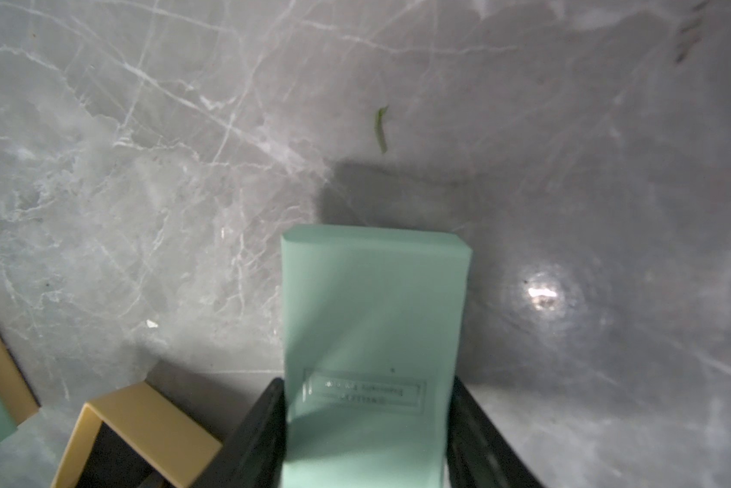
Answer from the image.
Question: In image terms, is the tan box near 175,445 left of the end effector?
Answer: Yes

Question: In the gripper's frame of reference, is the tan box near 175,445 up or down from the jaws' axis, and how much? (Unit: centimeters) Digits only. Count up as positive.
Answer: -4.3

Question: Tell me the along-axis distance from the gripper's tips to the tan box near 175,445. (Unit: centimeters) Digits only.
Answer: 0.8

